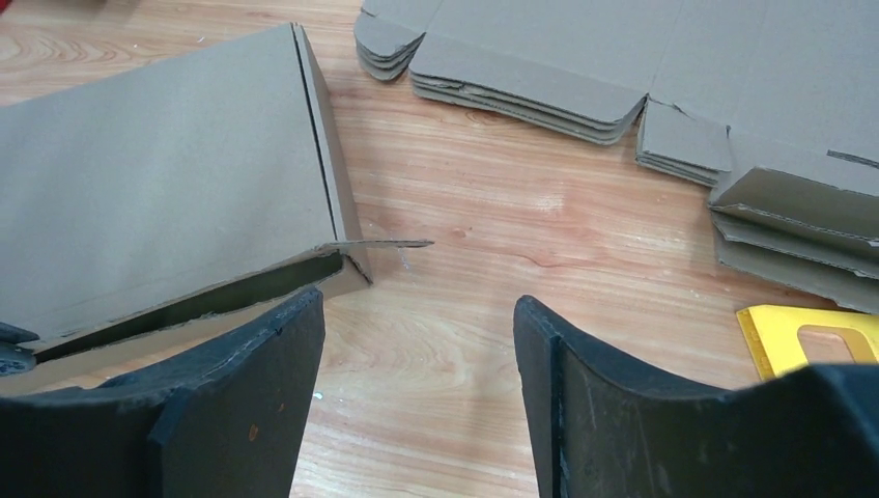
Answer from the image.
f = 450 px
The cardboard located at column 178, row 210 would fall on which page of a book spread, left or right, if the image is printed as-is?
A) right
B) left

B)

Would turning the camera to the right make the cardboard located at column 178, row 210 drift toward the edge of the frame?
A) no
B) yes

B)

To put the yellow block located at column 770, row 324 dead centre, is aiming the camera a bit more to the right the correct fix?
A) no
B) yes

B)

